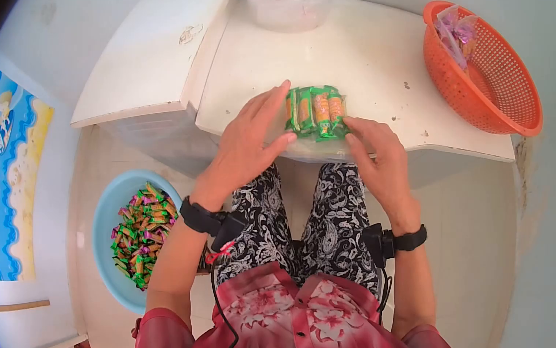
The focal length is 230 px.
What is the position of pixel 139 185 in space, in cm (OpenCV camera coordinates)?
(-45.0, 2.7, 62.9)

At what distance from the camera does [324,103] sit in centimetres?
33.0

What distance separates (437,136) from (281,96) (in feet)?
1.015

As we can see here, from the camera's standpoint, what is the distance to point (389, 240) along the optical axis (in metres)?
0.283

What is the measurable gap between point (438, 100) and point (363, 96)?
182 millimetres

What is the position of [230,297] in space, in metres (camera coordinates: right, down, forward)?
(-0.109, 0.261, 0.425)

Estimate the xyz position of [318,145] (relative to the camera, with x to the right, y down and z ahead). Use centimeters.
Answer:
(6.0, -4.3, 33.0)

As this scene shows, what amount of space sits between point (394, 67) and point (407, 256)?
385mm

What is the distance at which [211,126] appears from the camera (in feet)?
1.269

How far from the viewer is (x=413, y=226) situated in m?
0.275

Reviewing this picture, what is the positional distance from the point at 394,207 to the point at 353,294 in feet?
0.818

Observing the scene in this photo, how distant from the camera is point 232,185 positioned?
300 mm

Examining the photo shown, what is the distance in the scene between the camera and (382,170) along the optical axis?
0.276 m

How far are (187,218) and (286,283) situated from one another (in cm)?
25.4

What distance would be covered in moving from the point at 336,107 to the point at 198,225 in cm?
27.1

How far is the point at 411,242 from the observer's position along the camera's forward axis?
0.884ft

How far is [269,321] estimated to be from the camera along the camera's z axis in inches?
11.59

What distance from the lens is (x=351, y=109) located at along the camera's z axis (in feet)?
1.233
